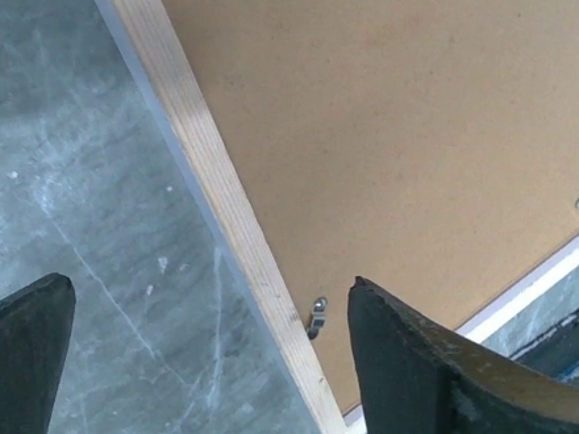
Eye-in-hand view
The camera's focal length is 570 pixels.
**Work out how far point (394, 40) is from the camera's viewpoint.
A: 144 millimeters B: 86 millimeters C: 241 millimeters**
C

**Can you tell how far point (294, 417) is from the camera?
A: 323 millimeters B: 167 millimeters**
A

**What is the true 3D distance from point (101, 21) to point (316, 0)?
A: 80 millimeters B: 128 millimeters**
A

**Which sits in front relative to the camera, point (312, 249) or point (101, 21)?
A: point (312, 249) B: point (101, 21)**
B

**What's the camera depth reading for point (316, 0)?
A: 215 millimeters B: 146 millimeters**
A

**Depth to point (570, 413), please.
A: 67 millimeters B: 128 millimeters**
A

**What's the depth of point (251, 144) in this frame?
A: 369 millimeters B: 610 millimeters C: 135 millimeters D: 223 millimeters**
D

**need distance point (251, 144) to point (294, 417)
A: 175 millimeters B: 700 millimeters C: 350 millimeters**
A

